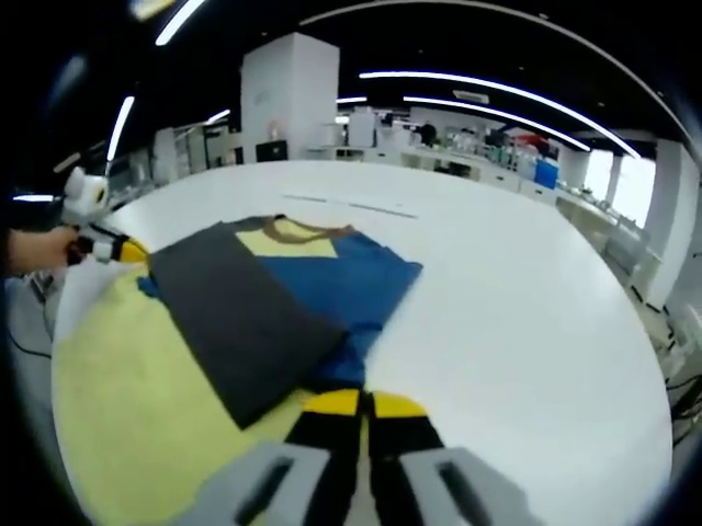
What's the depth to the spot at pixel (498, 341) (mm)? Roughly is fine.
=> 153 mm.
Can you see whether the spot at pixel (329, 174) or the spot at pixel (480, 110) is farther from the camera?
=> The spot at pixel (480, 110).
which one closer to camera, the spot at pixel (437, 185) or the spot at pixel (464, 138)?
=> The spot at pixel (437, 185).
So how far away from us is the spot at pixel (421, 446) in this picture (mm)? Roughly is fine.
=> 61 mm.
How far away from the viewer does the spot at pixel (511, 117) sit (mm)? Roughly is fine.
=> 4027 mm.
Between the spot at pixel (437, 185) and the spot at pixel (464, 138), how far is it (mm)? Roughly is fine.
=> 5400 mm.
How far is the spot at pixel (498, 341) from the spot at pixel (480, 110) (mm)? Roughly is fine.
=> 6969 mm.
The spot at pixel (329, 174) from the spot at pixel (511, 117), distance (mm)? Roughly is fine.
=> 6771 mm.
